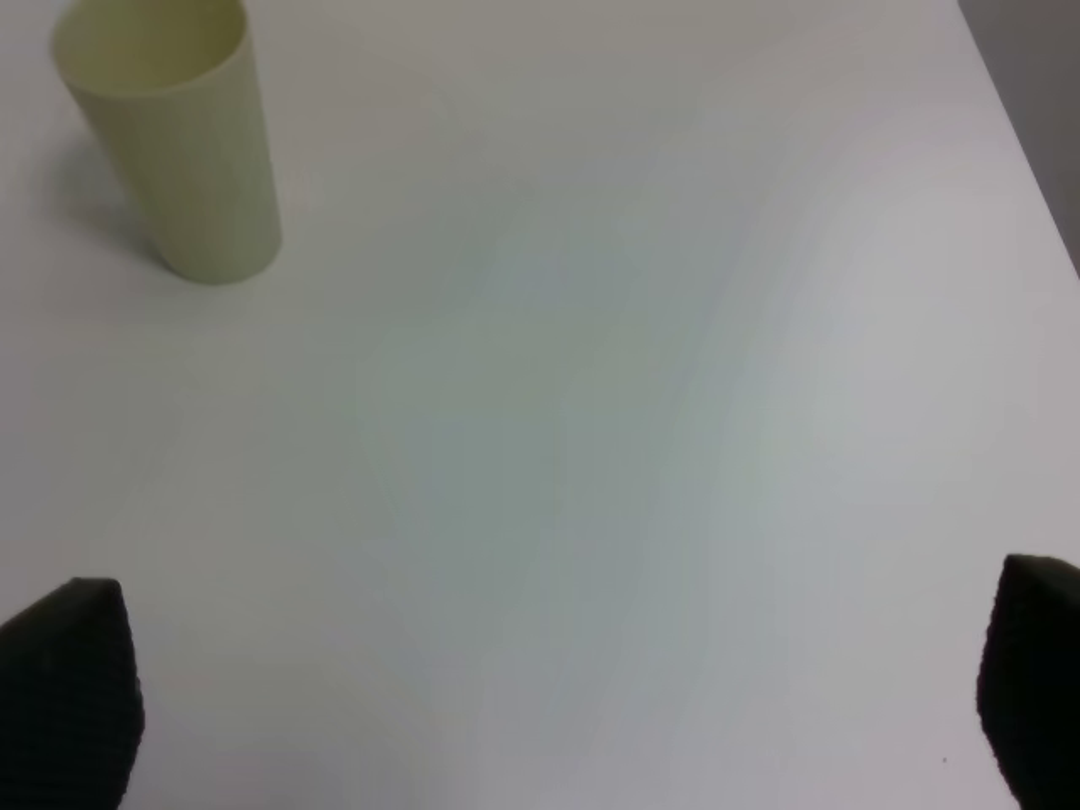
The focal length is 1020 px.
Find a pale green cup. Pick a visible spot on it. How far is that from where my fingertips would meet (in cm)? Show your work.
Where the fingertips would meet: pixel (564, 662), depth ~ 12.0 cm
Pale green cup: pixel (159, 71), depth ~ 43.0 cm
Ahead = object depth - fingertip depth = 43.0 - 12.0 = 31.0 cm
Right of the fingertips ~ -16.2 cm
Down from the fingertips ~ -16.8 cm
Distance = sqrt(ahead**2 + right**2 + down**2) = sqrt(31.0**2 + (-16.2)**2 + (-16.8)**2) = 38.8 cm
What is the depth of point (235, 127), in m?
0.393
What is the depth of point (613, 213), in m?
0.510
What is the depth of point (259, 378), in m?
0.433
